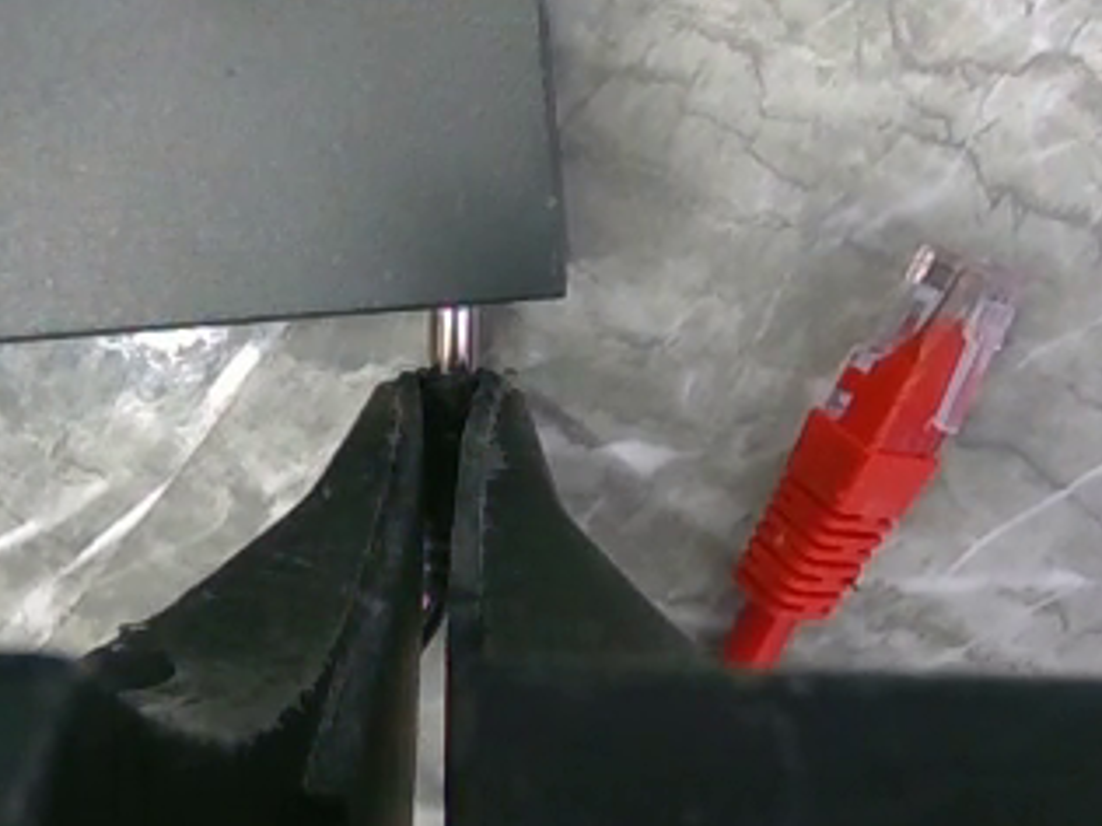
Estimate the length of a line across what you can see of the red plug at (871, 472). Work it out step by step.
Real size ≈ 1.4 cm
Endpoints: (806, 429), (911, 499)
Apparent size = √((911 - 806)² + (499 - 429)²) = 126 px
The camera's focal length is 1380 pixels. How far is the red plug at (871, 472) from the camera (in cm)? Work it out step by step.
Depth = focal length × real size / apparent size = 1380 × 1.4 / 126 = 15.3 cm
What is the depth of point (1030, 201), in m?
0.149
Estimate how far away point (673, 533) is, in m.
0.156
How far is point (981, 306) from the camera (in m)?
0.138
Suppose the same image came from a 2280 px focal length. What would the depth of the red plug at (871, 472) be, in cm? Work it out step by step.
Depth = focal length × real size / apparent size = 2280 × 1.4 / 126 = 25.3 cm
